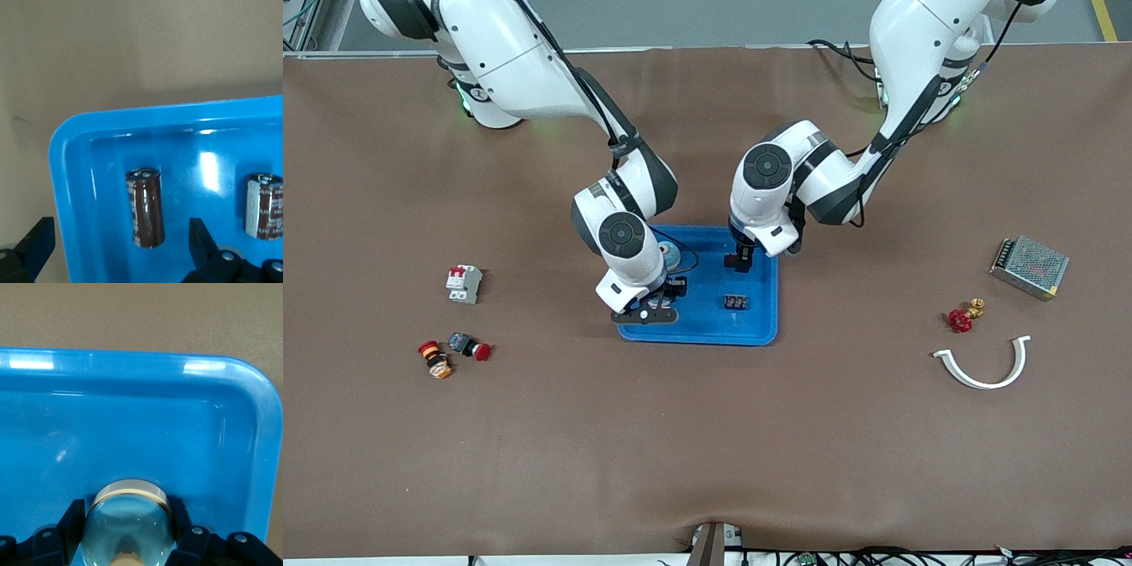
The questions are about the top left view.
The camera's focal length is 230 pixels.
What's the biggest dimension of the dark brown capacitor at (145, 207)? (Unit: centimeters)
6.7 cm
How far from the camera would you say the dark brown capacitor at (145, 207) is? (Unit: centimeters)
18.1 cm
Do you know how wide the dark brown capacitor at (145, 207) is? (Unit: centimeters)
2.4 cm
